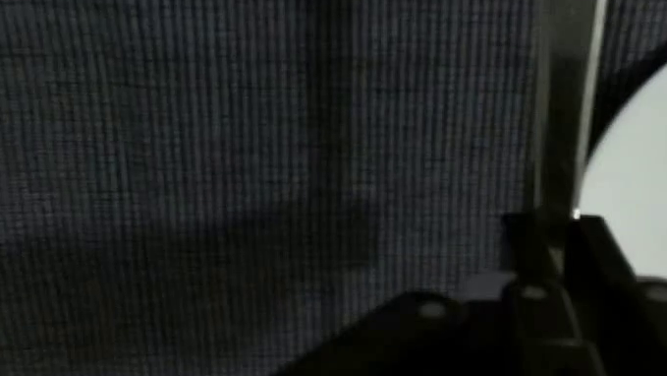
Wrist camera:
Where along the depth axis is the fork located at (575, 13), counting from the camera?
129 mm
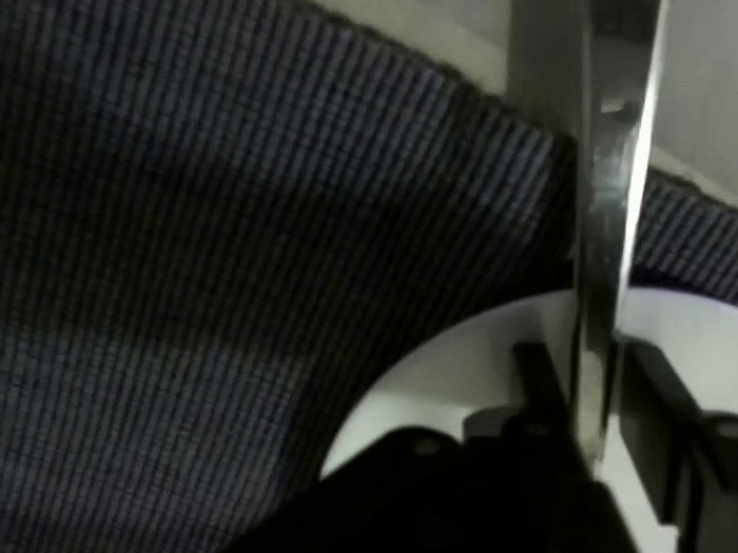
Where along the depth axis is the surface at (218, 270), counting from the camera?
178 mm
